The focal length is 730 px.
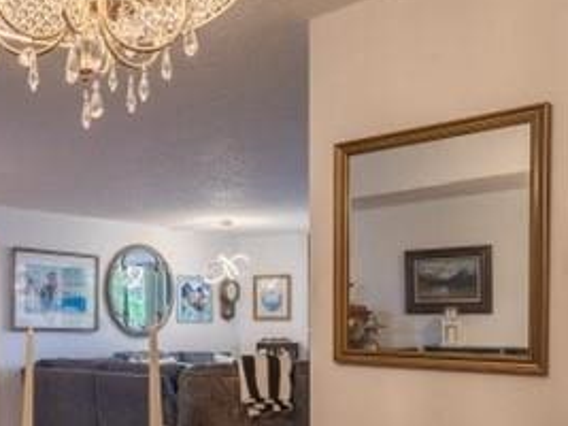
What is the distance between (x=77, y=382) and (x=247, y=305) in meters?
4.26

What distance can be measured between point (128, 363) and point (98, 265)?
71.9 inches

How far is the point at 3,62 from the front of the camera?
3401mm

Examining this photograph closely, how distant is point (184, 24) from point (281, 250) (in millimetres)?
8421

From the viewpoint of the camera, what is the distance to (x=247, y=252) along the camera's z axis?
10252 mm

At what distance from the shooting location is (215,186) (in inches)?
258

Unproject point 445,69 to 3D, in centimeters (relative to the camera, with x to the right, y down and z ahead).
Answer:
(54, -48, 282)

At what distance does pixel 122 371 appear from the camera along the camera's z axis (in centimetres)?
601

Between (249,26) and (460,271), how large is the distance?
1.31 m

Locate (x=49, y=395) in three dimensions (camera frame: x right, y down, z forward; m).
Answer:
(-2.16, 1.67, 6.37)

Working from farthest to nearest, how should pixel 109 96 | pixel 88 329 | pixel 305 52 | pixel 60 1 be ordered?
pixel 88 329, pixel 109 96, pixel 305 52, pixel 60 1

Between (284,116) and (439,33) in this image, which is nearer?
(439,33)

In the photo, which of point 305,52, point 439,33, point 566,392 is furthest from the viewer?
point 305,52

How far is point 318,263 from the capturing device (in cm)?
303

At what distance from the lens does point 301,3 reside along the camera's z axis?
2986 mm

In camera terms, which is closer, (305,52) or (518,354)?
(518,354)

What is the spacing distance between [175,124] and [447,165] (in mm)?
2207

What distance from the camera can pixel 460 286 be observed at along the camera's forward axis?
8.80 feet

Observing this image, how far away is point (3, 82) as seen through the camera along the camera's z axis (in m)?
3.61

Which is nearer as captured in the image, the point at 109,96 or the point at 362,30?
the point at 362,30

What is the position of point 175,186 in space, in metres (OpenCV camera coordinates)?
(-0.97, -0.23, 6.46)

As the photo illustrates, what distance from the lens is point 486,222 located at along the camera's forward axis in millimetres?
2677

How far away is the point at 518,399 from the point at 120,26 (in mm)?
1700
